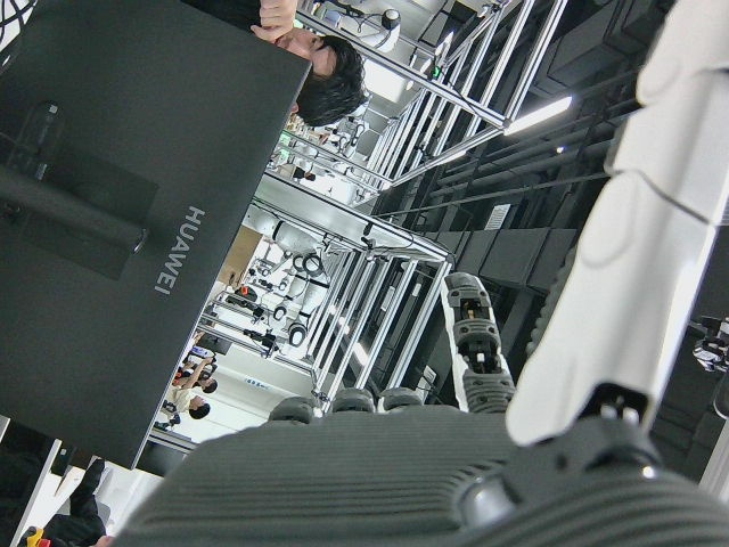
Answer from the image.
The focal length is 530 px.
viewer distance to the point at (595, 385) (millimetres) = 74
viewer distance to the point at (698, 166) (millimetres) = 74
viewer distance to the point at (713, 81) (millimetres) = 73
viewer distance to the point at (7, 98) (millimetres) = 605
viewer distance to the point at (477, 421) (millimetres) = 95
